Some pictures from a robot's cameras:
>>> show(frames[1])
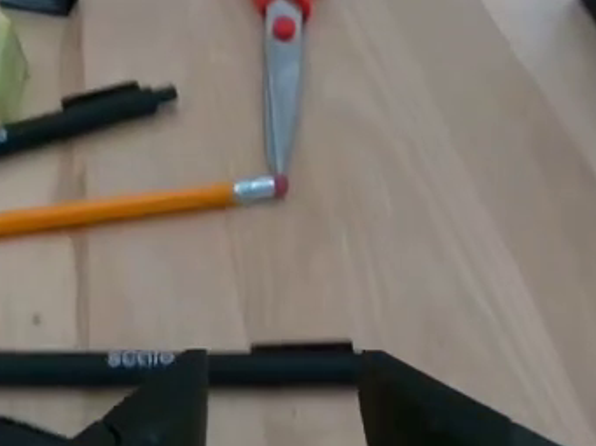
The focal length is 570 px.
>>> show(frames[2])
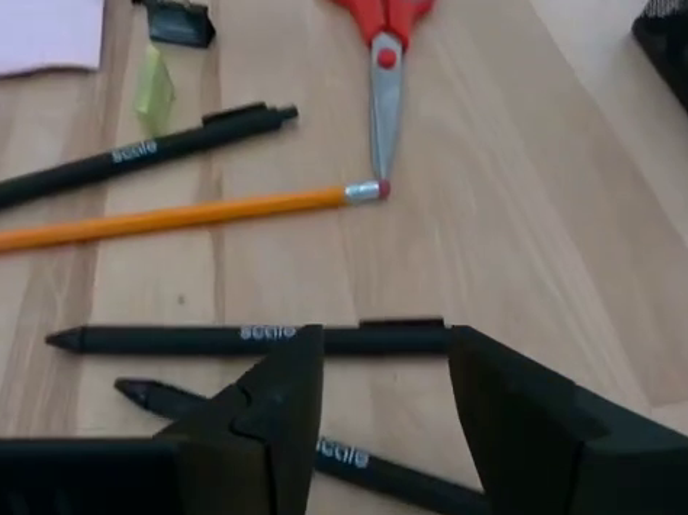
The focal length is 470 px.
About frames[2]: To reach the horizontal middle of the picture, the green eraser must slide right.
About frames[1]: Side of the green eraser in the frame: left.
